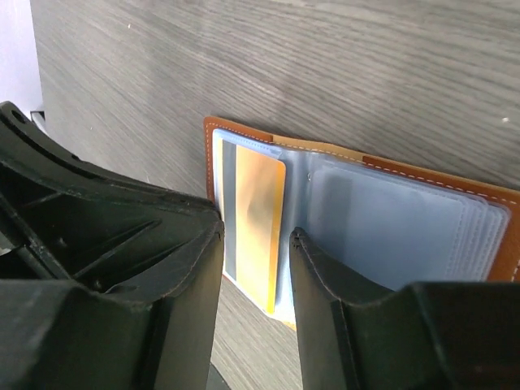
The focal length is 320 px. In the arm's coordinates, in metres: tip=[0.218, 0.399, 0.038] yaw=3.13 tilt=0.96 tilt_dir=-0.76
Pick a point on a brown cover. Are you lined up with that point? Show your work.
Brown cover: pixel (506, 264)
Where the gripper would land if lowered vertically: (275, 225)
Gap right in the picture ≈ 0.091 m
Gap up in the picture ≈ 0.013 m, ignoring height (the point only appears below the landing spot because of the viewpoint)
Picture right, in the arm's axes = (cos(yaw), sin(yaw)) = (cos(3.13), sin(3.13)) = (-1.000, 0.012)
Picture up, in the arm's axes = (-sin(yaw), cos(yaw)) = (-0.012, -1.000)
Move = gap right × picture right + gap up × picture up = 0.091 × (-1.000, 0.012) + 0.013 × (-0.012, -1.000) = (-0.091, -0.012) m
Goal = tip + move = (0.218, 0.399) + (-0.091, -0.012) = (0.127, 0.387) m
Distance to move = √((-0.091)² + (-0.012)²) = 0.092 m
Lined up (within 0.02 m)? 0.092 ≥ 0.02, so no
